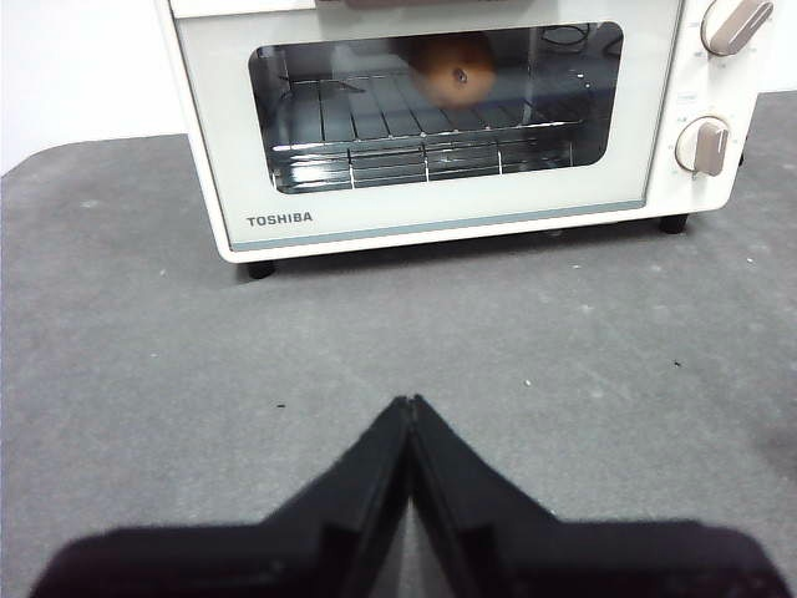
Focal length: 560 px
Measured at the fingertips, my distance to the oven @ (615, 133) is thirty-one centimetres.
